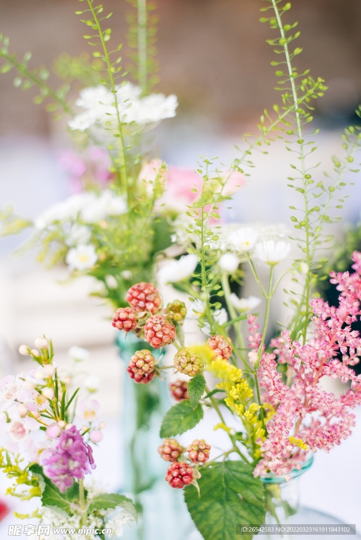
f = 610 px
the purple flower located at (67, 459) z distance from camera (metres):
0.265
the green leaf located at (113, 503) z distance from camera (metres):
0.288
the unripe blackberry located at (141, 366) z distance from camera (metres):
0.281
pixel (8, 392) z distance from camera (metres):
0.280
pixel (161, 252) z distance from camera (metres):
0.379
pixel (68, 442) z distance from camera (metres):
0.265
